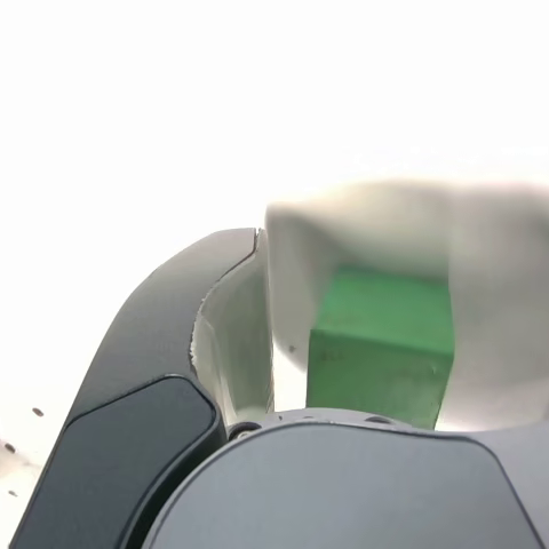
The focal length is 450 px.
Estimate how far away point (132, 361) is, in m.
0.077
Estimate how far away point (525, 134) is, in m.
0.124
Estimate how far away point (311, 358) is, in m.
0.135
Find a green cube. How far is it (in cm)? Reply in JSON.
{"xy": [381, 345], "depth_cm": 12.6}
